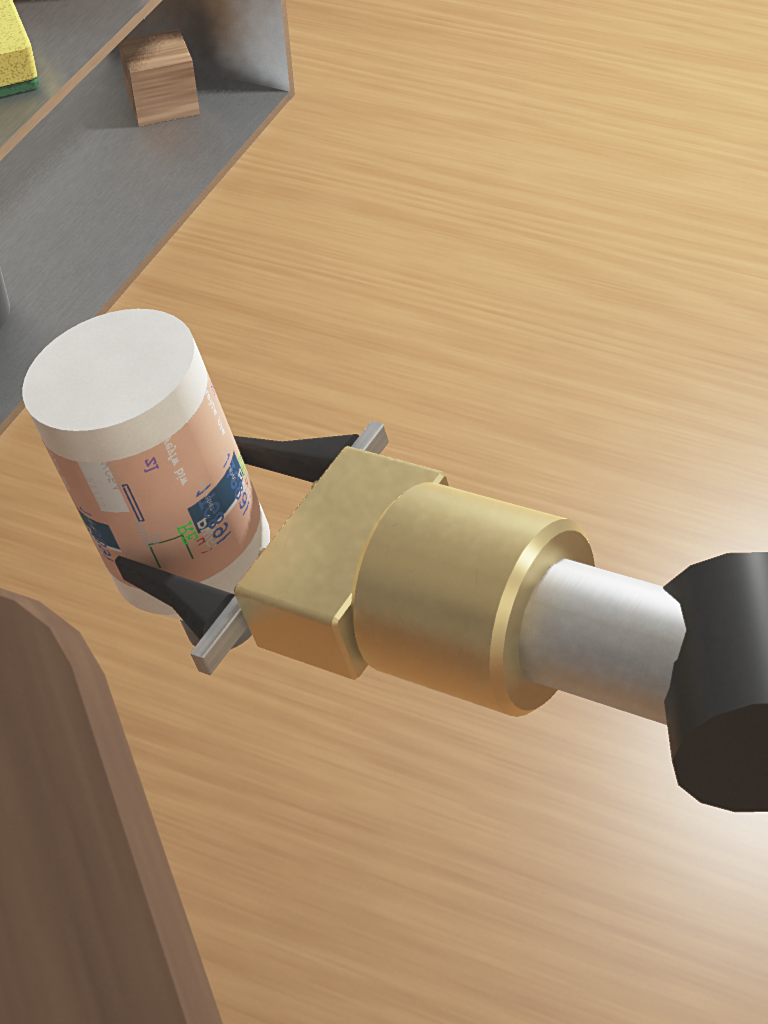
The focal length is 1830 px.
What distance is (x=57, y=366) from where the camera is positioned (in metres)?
0.636

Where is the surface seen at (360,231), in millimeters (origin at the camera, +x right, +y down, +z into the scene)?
(-16, -187, 1218)

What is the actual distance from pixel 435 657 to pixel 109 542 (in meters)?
0.138

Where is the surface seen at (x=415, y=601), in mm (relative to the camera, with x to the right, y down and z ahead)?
(10, 28, 581)

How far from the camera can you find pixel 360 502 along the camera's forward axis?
0.629 m

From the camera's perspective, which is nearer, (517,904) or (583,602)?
(583,602)

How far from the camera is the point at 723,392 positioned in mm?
1090

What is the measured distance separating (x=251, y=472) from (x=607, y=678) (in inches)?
20.69

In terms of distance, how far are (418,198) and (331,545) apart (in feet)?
2.177

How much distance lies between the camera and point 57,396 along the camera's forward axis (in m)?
0.624

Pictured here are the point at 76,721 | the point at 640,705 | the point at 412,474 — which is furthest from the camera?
the point at 412,474

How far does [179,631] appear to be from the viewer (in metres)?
0.979

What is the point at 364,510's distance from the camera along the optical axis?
62.6 centimetres

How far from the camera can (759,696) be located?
52.0cm

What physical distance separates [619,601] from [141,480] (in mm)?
171

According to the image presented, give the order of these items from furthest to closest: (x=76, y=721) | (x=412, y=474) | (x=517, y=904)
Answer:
(x=517, y=904), (x=412, y=474), (x=76, y=721)

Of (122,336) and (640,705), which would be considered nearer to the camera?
(640,705)

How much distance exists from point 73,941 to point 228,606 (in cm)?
30.8

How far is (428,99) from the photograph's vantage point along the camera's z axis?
52.15 inches

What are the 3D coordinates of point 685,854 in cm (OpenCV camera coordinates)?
(14.3, 16.2, 86.6)

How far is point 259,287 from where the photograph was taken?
3.876 ft

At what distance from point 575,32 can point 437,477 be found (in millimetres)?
837
